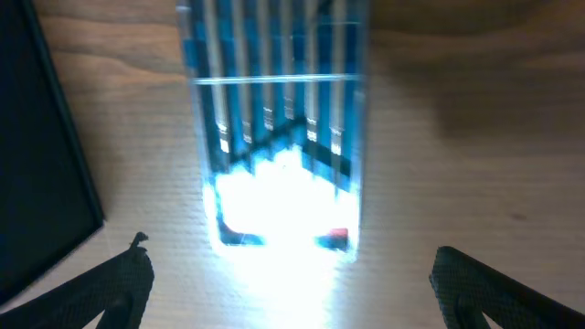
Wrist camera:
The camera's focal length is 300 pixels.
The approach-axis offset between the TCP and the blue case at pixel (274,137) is 63mm.
